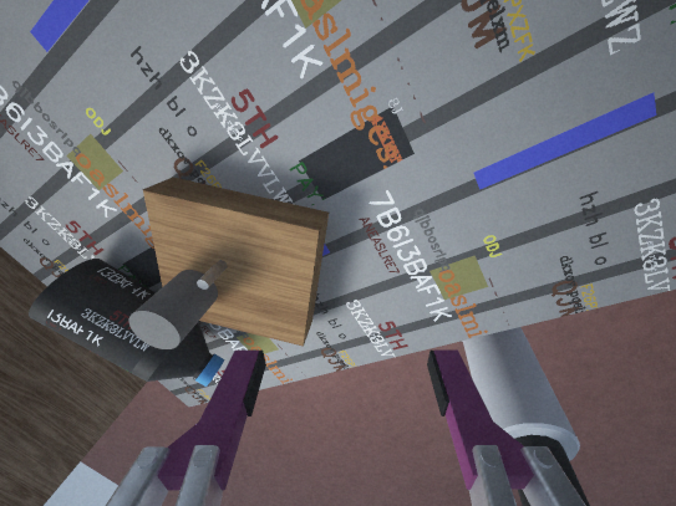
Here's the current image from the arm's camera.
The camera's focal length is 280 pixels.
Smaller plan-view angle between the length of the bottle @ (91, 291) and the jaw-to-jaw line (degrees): 38°
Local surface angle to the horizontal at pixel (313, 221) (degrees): 89°
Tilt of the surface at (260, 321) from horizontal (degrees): 0°
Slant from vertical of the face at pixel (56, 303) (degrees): 55°
